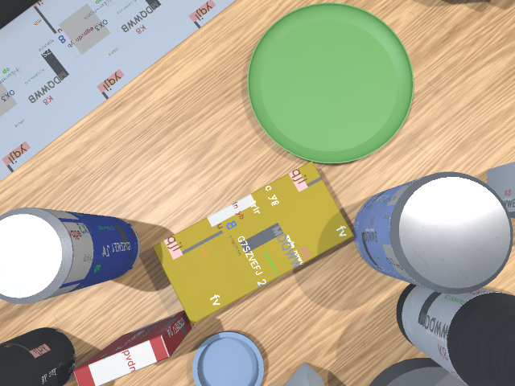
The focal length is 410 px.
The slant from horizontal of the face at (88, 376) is 0°.
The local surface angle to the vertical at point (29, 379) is 0°.
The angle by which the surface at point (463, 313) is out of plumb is 0°.
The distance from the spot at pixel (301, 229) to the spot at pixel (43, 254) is 180 mm.
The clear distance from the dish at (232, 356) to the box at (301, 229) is 18 mm.
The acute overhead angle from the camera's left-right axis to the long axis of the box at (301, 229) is 28°.
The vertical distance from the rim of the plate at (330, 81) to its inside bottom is 8 mm.
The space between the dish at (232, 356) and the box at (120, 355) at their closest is 15 mm.
